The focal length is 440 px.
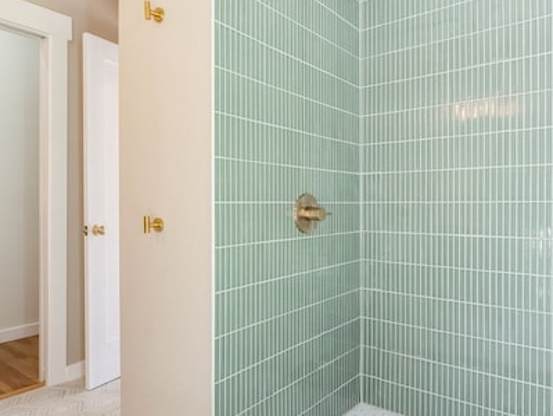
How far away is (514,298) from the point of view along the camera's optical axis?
162cm

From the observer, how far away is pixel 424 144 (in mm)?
1822

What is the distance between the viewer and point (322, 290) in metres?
1.79

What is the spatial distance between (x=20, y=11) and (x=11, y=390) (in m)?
1.96

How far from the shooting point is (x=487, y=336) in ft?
5.51

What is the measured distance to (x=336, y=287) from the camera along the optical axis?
1.88 meters

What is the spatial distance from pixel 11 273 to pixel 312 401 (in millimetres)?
2695

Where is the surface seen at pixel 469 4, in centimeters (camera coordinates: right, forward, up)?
(76, 170, 80)

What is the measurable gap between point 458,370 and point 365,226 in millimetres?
726

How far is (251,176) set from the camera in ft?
4.77

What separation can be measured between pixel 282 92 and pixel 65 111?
1.47 meters

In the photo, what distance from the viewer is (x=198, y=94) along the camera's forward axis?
136cm

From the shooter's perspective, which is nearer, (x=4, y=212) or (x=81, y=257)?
(x=81, y=257)

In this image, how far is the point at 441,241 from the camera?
5.87ft

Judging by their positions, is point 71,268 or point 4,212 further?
point 4,212

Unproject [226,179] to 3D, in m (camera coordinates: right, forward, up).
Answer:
(-0.15, 1.36, 0.09)

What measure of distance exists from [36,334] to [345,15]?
127 inches

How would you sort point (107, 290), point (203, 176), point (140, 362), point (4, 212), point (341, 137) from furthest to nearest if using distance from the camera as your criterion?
1. point (4, 212)
2. point (107, 290)
3. point (341, 137)
4. point (140, 362)
5. point (203, 176)

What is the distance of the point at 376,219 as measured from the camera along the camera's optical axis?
1986 mm

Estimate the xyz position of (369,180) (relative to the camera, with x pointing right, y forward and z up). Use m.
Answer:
(0.43, 2.01, 0.12)

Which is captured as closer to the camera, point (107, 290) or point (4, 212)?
point (107, 290)

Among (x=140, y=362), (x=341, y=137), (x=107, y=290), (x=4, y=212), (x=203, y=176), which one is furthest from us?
(x=4, y=212)

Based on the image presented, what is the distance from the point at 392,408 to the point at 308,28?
1.68m
